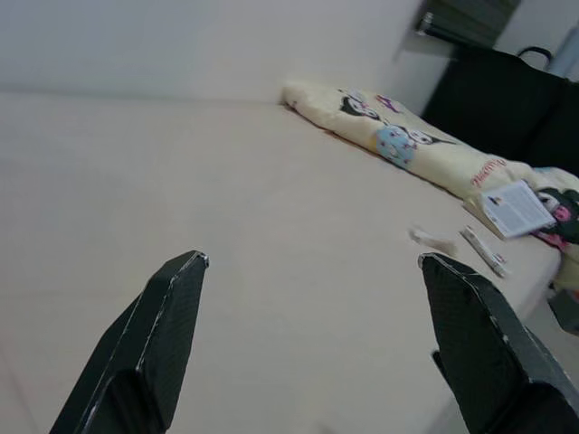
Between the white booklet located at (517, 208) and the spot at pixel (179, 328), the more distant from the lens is the white booklet located at (517, 208).
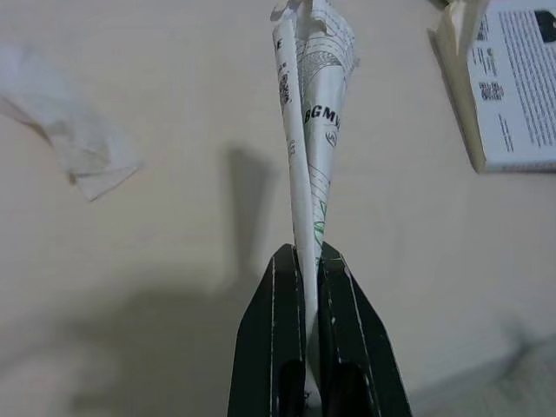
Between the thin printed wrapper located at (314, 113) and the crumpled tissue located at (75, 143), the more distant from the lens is the crumpled tissue.
